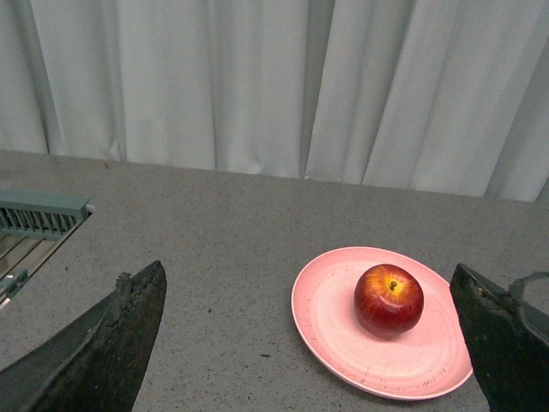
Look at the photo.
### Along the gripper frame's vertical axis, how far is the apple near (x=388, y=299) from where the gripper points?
The gripper should go 21.0 centimeters down.

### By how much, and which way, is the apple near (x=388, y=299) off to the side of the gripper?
11.8 centimeters right, roughly.

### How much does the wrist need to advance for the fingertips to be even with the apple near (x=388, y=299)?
About 20.4 centimeters, forward only.

